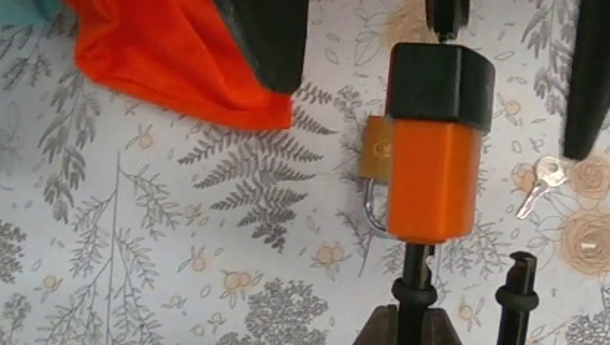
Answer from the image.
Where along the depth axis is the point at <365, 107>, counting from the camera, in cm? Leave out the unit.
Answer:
41.0
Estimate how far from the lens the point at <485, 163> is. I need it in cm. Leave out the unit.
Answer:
38.6
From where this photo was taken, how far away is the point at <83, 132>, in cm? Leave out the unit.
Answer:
44.7
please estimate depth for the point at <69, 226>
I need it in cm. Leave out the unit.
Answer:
43.4
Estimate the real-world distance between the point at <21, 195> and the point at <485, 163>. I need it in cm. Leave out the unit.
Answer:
30.0
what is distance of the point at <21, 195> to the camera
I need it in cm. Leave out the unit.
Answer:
44.6
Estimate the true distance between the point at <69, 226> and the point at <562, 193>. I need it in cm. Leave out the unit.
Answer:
31.3
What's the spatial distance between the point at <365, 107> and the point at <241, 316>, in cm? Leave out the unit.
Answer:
15.2
